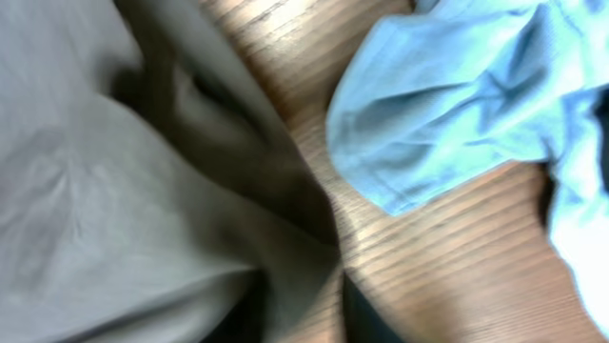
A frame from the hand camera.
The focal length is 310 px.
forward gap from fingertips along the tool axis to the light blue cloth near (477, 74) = 0.07 metres
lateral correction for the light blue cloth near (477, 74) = Right
